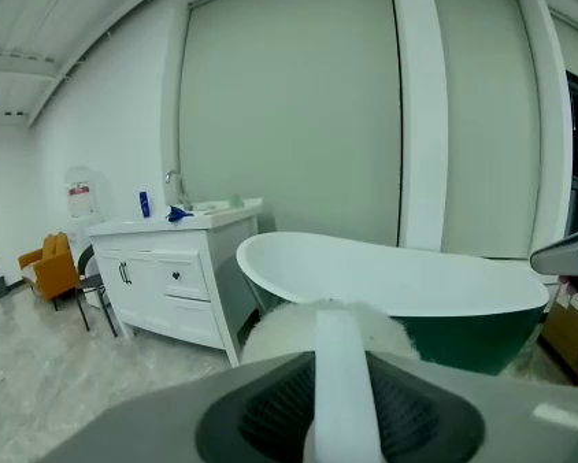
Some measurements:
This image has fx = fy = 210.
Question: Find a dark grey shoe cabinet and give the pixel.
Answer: This photo doesn't show any dark grey shoe cabinet.

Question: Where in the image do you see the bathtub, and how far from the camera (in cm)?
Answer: x=441, y=296, 85.2 centimetres

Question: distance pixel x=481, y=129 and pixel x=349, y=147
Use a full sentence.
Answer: The distance of pixel x=481, y=129 from pixel x=349, y=147 is about 80.0 centimetres.

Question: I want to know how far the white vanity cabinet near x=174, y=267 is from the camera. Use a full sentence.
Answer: The camera is separated from the white vanity cabinet near x=174, y=267 by 86.2 centimetres.

